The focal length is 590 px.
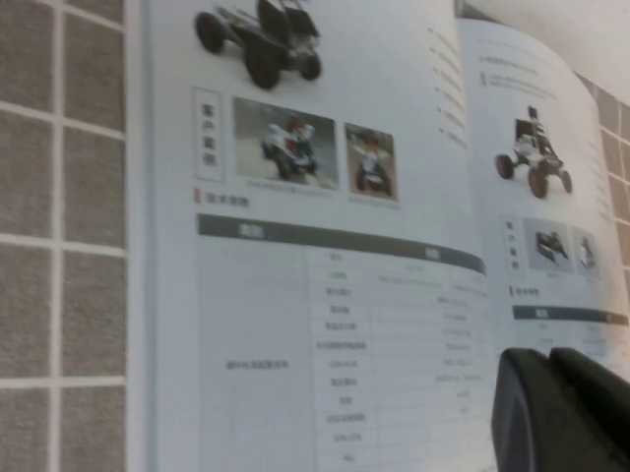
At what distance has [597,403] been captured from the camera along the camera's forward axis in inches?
3.57

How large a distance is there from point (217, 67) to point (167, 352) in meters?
0.10

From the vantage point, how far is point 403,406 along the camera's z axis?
0.23m

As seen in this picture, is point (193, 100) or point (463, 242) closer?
point (193, 100)

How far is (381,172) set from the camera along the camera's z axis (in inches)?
9.93

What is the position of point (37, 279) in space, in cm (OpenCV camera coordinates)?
(-7.8, 1.0, 17.2)

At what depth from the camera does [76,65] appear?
0.623 ft

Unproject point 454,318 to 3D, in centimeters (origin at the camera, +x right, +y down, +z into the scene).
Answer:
(6.4, 3.3, 26.6)

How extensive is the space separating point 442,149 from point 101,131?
0.16m

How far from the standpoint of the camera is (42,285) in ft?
0.56

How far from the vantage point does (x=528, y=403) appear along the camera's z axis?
90mm

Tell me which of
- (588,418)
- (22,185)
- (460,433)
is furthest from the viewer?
(460,433)

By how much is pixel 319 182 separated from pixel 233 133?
0.128 ft

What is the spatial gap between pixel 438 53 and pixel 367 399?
0.592ft

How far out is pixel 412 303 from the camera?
24.9cm

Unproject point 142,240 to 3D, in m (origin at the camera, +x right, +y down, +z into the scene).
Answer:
(-0.054, -0.001, 0.191)

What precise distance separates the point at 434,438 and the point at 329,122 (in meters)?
0.13

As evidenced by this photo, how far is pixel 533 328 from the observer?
32.1cm

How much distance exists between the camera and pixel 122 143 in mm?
194

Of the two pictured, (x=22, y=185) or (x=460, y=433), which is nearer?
(x=22, y=185)

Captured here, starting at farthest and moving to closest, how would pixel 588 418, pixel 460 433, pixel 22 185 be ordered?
pixel 460 433 > pixel 22 185 > pixel 588 418

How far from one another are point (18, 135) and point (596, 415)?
164mm

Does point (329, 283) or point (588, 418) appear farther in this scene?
point (329, 283)
